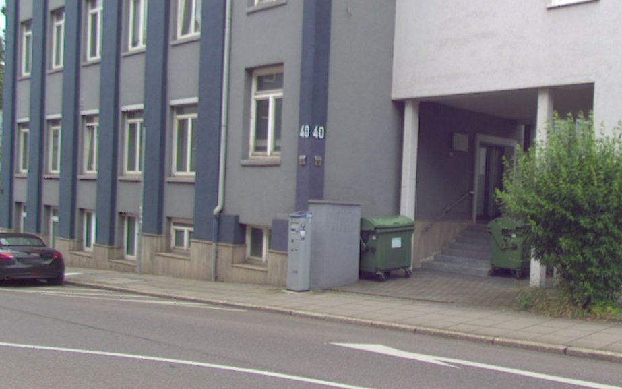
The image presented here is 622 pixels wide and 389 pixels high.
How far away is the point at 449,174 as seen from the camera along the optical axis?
18600 mm

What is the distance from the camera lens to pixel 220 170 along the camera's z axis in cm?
1785

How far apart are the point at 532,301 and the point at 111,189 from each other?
50.3 ft

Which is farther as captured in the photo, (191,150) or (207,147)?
(191,150)

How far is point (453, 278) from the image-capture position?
16.0 metres

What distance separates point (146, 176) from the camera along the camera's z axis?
20.7 metres

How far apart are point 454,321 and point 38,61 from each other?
2190cm

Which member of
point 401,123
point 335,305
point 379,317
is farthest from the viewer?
point 401,123

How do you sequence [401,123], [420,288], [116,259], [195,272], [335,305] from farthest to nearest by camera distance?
[116,259] → [195,272] → [401,123] → [420,288] → [335,305]

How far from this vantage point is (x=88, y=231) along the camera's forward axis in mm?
24926

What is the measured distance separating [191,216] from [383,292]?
7156mm

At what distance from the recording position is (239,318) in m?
11.9

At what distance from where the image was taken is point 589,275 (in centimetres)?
1009

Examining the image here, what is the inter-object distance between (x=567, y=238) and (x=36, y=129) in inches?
878

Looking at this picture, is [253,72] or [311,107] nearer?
[311,107]

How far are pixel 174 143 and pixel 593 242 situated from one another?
526 inches

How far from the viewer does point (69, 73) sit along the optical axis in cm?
2517

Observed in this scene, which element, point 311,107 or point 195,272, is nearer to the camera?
point 311,107

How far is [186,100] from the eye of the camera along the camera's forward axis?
1948 centimetres

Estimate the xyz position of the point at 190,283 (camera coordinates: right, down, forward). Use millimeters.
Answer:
(-3099, 2285, 18349)

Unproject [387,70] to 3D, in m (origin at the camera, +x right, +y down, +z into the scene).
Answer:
(1.95, -3.04, 16.86)

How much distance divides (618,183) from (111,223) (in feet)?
55.1

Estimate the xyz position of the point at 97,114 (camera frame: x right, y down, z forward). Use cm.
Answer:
(-702, -257, 2387)
